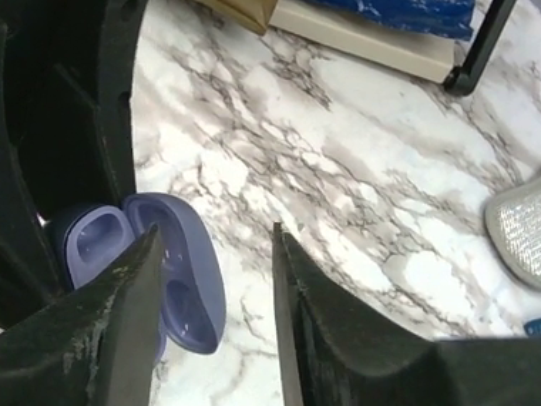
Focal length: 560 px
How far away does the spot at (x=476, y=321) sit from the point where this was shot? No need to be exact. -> 46 centimeters.
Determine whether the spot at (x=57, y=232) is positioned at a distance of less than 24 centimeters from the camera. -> Yes.
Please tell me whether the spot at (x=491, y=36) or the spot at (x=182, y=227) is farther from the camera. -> The spot at (x=491, y=36).
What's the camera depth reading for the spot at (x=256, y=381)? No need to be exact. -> 39 centimeters.
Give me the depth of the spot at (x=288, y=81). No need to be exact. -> 50 centimeters.
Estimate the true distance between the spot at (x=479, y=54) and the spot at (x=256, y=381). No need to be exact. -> 36 centimeters.
